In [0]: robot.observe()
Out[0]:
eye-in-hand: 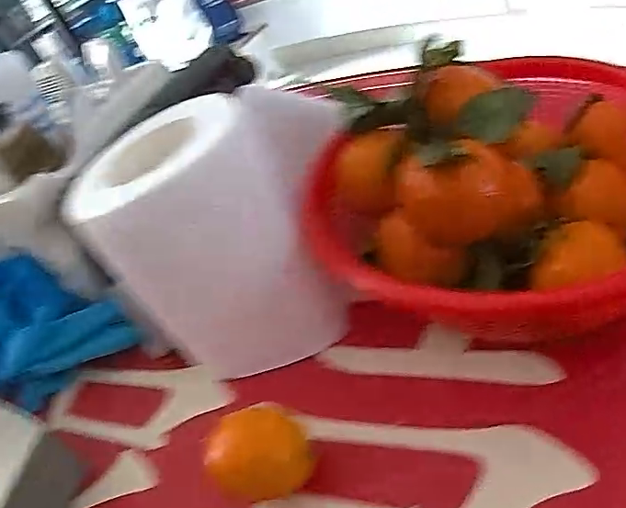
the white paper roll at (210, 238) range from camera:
200 mm
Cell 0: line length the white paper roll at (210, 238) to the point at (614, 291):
133 mm
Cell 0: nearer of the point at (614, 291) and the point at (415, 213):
the point at (614, 291)
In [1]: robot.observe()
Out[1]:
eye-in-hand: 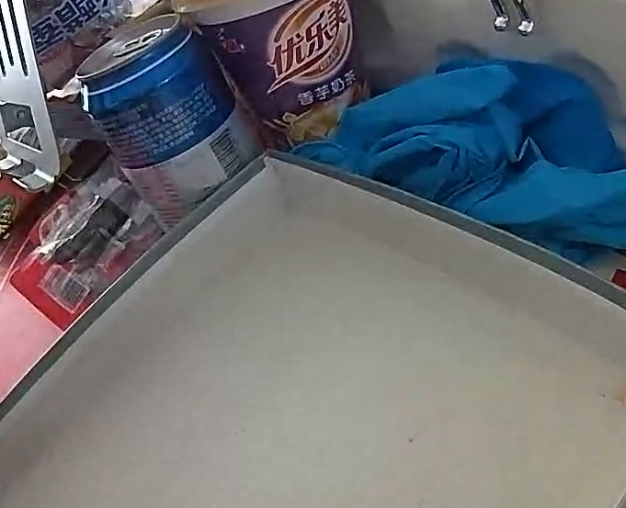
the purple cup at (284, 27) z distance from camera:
232 mm
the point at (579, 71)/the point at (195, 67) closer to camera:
the point at (579, 71)
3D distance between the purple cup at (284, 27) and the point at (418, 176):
86 mm
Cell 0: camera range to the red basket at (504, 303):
149 mm
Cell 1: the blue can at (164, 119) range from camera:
236 mm
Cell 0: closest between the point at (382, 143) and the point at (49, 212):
the point at (382, 143)
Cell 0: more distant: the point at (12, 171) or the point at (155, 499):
the point at (12, 171)
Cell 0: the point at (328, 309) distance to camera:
231 mm
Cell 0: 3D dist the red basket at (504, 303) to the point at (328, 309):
95 mm
